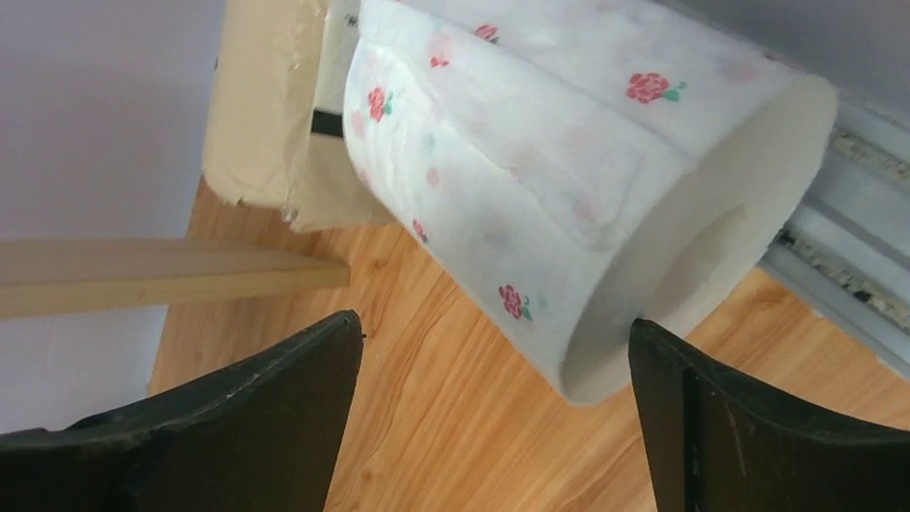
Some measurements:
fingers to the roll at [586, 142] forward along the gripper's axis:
0.4 inches
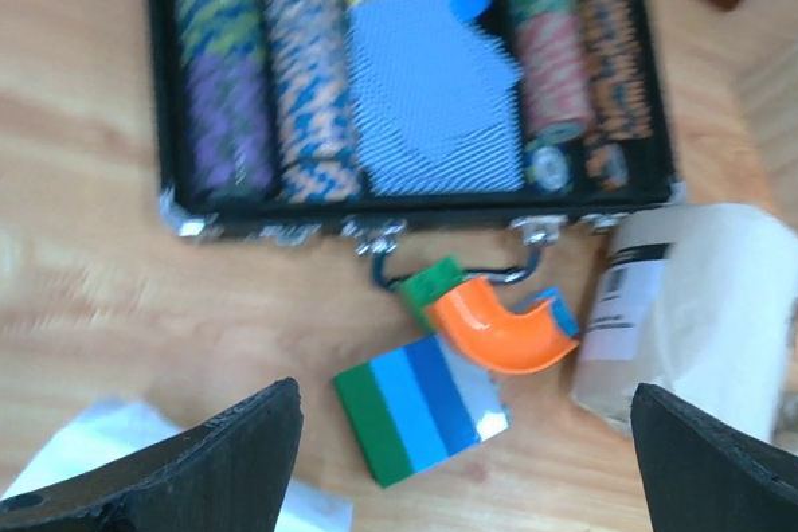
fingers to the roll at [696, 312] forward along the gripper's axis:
4.2 inches
